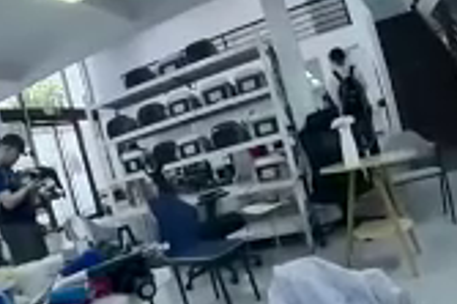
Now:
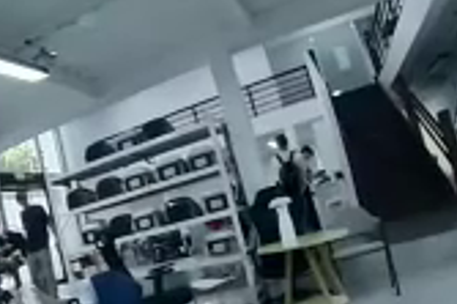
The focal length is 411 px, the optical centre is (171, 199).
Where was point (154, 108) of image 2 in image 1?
[193, 32]
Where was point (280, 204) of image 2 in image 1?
[342, 123]
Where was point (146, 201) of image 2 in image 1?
[190, 127]
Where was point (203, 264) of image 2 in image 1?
[252, 190]
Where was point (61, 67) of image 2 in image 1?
out of view
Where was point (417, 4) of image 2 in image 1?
out of view
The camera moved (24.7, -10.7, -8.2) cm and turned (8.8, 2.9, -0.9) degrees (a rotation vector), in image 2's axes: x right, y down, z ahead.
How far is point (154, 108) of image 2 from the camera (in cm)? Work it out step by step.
In image 1: (193, 32)
Lens distortion: too large to triangulate
Depth ≈ 521.0 cm
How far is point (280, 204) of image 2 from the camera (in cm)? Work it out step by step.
In image 1: (342, 123)
Lens distortion: too large to triangulate
Depth ≈ 267.8 cm
